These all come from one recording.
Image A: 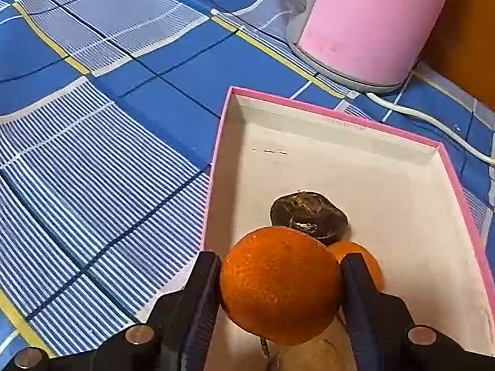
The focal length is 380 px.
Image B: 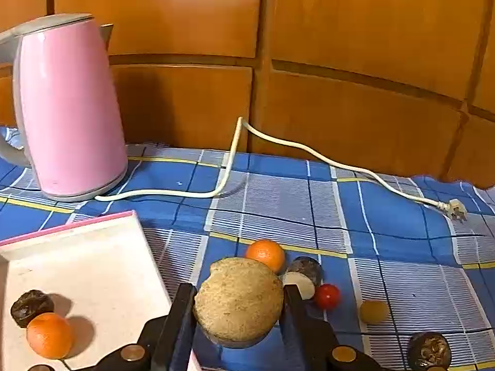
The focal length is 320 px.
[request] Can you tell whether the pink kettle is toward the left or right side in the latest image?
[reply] left
